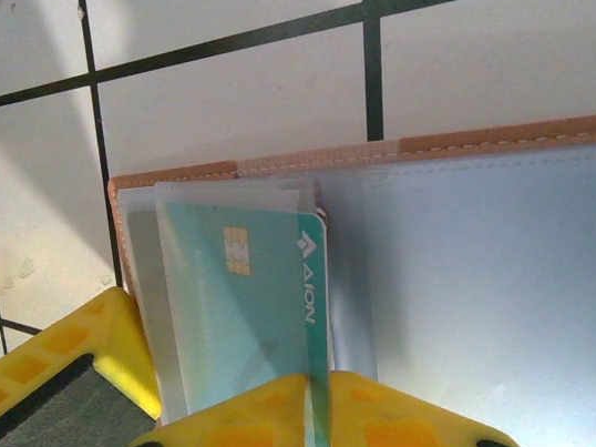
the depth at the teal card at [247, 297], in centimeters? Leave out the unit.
11.1
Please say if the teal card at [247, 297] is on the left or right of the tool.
left
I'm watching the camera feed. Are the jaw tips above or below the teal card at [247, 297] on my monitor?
below
